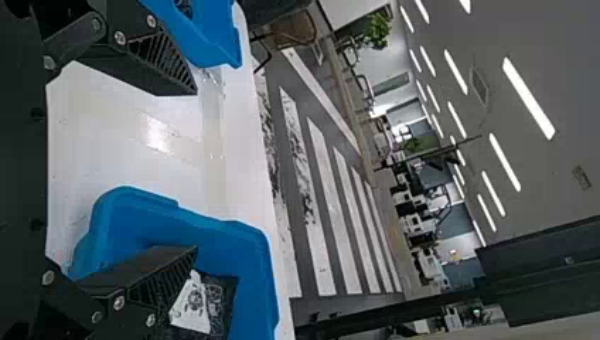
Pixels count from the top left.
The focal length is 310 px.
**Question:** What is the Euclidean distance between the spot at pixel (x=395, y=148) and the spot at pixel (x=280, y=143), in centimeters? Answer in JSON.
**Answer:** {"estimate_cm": 519.7}

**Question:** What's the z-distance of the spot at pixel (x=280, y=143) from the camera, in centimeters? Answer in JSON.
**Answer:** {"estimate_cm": 289.7}

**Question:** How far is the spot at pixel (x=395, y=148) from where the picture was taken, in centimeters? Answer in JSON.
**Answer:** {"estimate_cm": 748.3}

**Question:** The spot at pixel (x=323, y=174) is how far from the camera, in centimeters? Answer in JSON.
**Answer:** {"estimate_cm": 377.2}

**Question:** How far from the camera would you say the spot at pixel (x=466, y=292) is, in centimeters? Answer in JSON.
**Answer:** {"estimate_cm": 131.0}

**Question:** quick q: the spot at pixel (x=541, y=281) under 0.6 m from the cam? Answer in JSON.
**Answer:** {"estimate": false}

